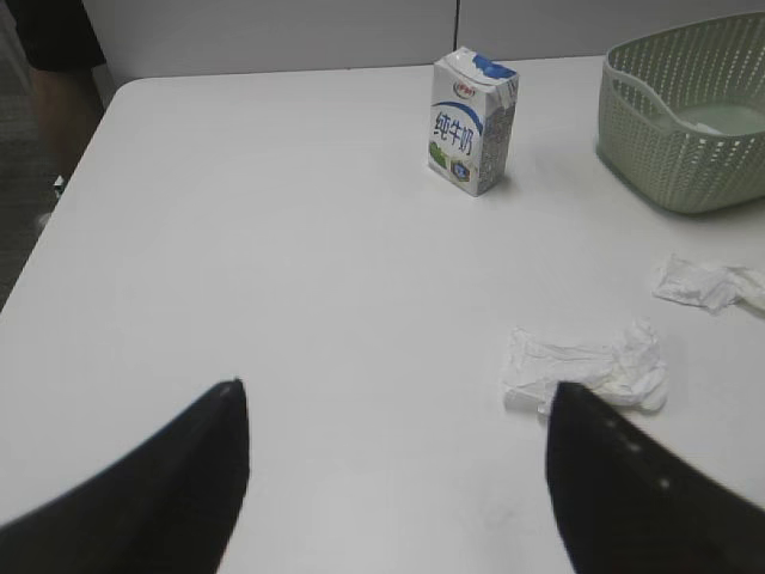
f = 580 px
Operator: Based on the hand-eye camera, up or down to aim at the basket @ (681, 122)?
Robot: up
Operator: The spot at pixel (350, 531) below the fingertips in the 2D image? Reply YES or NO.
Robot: YES
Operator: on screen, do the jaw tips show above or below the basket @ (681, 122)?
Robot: below
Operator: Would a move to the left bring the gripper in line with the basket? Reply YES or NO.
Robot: NO
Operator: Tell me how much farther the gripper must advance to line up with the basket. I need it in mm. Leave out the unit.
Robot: 341
